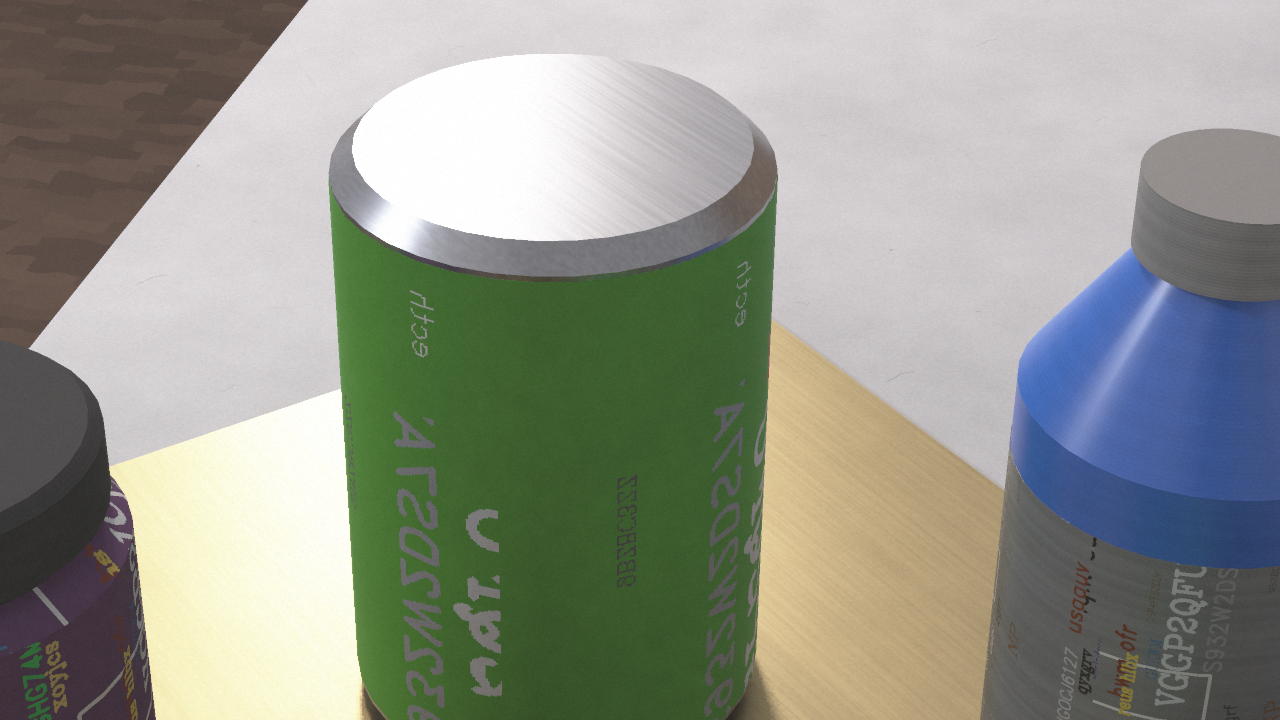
| the surface at (746, 203) camera range | 16.2 in |
| larger camera distance the can seen at (554, 390) or the surface at (29, 260) | the surface at (29, 260) |
| the surface at (863, 205)/the surface at (216, 30) closer to camera | the surface at (863, 205) |
| distance from camera to the surface at (524, 631) | 17.0 in |
| depth of the surface at (759, 405) | 17.2 in |
| depth of the surface at (456, 659) | 17.3 in |
| the surface at (863, 205) to the can seen at (554, 390) straight line | 9.7 in |
